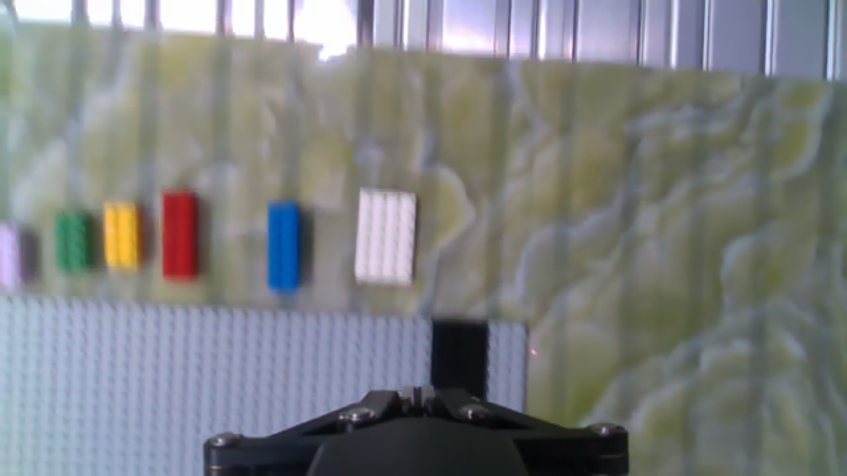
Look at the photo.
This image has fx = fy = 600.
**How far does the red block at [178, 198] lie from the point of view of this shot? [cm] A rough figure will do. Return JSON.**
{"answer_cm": 33}

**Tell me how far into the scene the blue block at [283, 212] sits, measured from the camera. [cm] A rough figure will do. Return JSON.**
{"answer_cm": 33}

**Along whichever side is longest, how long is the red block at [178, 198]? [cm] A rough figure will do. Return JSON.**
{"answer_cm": 5}

